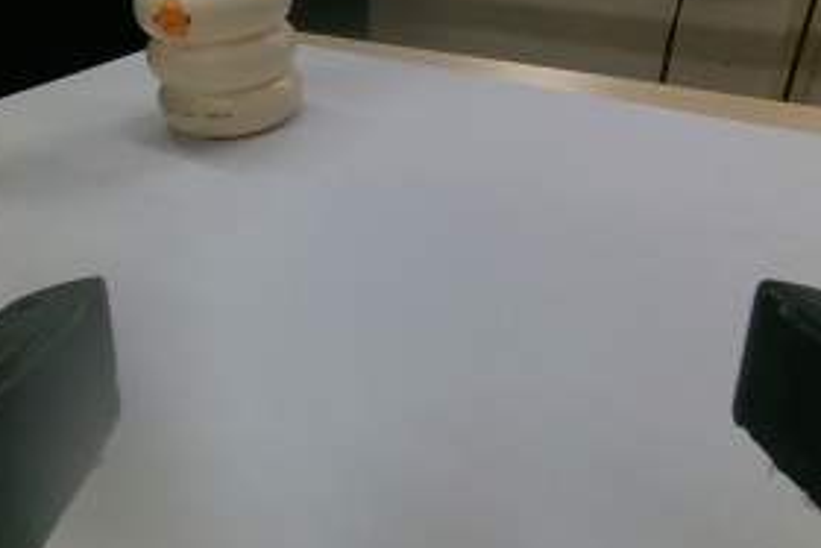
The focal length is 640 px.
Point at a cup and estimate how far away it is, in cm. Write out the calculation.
Location: (221, 48)
Endpoints: (151, 64), (295, 35)
Span in the image = sqrt((295 - 151)^2 + (64 - 35)^2) = 147 px
Physical span ≈ 9.6 cm
Distance from the camera = focal length * physical span / span in the image = 640 * 9.6 / 147 = 41.8 cm
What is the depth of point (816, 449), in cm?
7.7
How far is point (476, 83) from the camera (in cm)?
48.6
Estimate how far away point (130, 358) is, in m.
0.257
